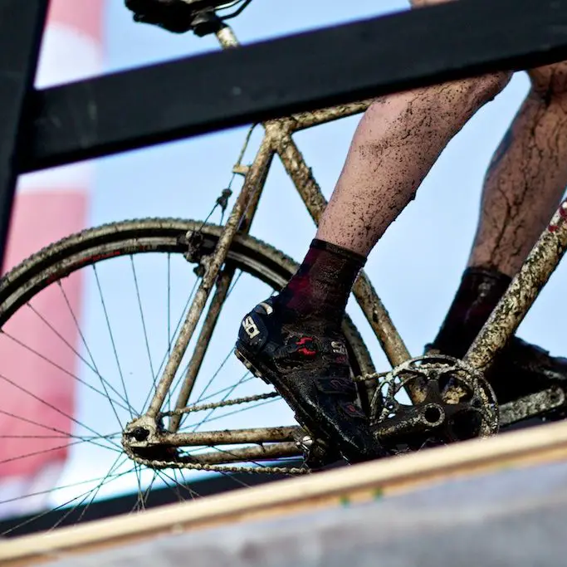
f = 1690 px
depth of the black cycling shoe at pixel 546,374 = 8.4 feet
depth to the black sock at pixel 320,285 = 7.8 feet
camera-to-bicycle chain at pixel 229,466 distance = 8.6 feet
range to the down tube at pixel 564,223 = 8.2 feet
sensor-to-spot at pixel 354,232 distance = 7.7 feet
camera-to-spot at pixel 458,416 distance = 8.1 feet
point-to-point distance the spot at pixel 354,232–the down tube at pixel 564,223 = 1.1 feet
